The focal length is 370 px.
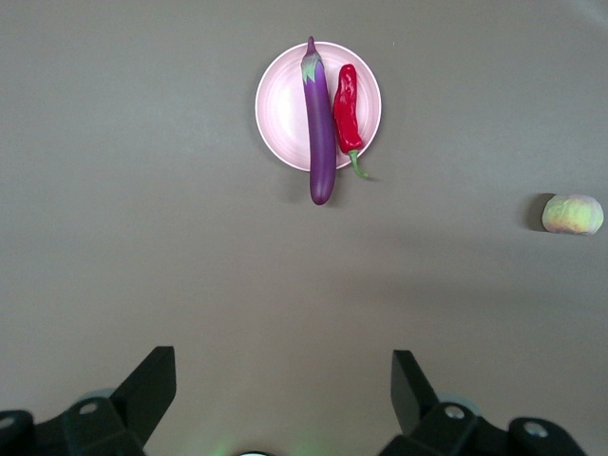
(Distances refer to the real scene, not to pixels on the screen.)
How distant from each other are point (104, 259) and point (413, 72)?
2.024 feet

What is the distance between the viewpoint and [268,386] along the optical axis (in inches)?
26.75

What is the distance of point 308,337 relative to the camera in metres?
0.664

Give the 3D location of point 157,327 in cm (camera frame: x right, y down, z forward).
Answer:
(-27.2, 17.3, 66.6)

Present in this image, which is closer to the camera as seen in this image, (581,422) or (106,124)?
(106,124)

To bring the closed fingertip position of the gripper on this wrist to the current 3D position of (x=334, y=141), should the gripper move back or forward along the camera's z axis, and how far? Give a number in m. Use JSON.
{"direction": "forward", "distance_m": 0.404}

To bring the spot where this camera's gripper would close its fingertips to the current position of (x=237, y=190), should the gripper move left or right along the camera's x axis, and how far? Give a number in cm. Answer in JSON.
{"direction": "left", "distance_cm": 10.7}

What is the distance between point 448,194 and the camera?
2.036 ft

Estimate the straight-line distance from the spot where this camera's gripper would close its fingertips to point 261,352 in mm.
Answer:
534

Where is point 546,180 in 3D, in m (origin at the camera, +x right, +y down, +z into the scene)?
(0.403, -0.088, 0.615)

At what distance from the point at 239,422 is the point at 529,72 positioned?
79.3cm

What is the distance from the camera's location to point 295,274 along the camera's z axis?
2.120 ft

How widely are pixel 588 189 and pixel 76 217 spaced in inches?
34.59

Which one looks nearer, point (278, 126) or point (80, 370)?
point (278, 126)

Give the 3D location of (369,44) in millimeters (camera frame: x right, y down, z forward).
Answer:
(100, -302, 587)

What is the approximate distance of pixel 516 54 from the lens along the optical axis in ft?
1.923

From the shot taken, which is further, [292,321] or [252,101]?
[292,321]

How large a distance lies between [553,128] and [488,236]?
203 millimetres

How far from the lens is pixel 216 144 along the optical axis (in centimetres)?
61.5

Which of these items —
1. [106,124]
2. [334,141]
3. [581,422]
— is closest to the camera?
[334,141]

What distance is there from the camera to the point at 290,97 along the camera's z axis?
59.4cm

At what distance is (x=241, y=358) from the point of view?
672 millimetres

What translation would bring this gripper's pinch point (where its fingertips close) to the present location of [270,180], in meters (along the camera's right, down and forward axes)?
(-0.052, -0.150, 0.458)

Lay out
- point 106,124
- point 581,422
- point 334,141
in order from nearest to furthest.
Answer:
1. point 334,141
2. point 106,124
3. point 581,422

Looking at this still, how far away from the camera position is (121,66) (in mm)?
598

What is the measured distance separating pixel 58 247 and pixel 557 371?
92.4cm

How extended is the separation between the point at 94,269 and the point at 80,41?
38.1 cm
